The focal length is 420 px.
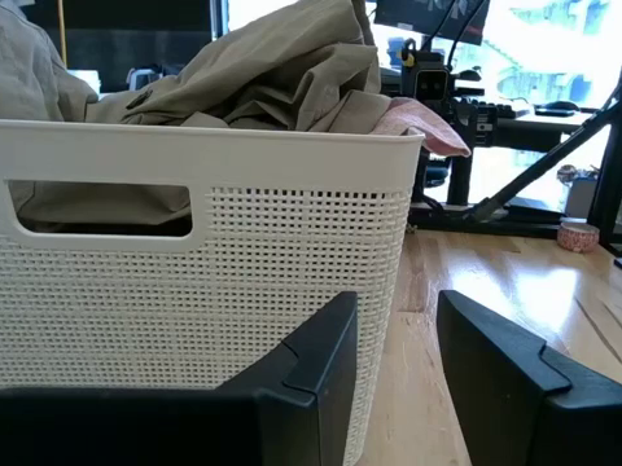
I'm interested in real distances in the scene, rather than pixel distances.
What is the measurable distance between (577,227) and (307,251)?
2.462ft

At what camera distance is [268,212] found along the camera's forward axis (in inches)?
8.08

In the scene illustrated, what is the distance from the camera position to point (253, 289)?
8.85 inches

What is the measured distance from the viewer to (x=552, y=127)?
1068mm

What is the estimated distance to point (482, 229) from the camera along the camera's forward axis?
2.817ft

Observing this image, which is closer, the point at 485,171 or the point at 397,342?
the point at 397,342

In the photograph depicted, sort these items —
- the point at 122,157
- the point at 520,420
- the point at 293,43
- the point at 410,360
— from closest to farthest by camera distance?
the point at 520,420
the point at 122,157
the point at 293,43
the point at 410,360

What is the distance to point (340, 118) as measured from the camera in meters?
0.29

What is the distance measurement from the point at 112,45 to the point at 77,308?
4.01 m

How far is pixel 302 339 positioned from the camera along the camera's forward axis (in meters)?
0.08

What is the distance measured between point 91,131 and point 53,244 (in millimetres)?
66

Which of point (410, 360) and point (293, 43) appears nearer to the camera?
point (293, 43)

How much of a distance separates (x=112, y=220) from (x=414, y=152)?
179mm

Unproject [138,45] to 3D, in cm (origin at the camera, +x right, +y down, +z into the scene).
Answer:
(-141.6, -154.5, 358.8)

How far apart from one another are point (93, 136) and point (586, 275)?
2.349ft

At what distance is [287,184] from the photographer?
0.650 feet

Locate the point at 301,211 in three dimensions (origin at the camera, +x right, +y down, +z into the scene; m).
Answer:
(-0.004, -0.010, 0.204)

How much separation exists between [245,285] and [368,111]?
5.85 inches

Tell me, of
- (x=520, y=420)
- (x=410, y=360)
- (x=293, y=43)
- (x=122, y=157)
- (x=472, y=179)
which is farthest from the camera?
(x=472, y=179)

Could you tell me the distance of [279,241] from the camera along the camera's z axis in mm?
212

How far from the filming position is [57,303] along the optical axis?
0.759 ft

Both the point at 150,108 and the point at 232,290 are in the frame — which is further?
the point at 150,108

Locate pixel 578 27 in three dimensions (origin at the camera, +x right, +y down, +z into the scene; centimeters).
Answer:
(206.8, -159.1, 305.2)
